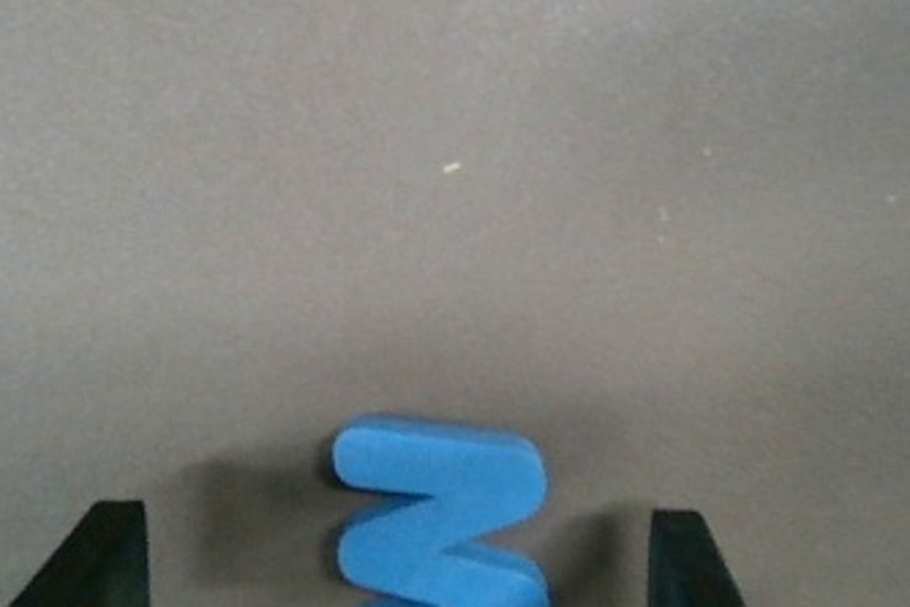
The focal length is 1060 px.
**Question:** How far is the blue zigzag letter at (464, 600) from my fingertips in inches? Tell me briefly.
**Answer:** The gap is 0.5 inches.

